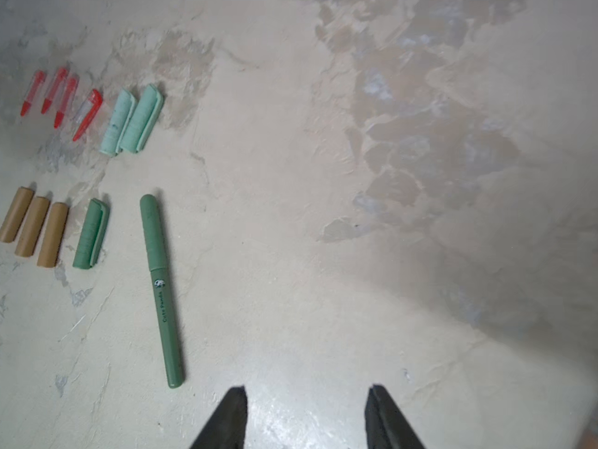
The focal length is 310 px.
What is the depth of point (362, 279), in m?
0.189
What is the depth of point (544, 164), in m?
0.162
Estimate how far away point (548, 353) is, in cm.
15.1
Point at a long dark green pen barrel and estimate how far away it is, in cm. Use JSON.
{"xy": [152, 227], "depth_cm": 24.4}
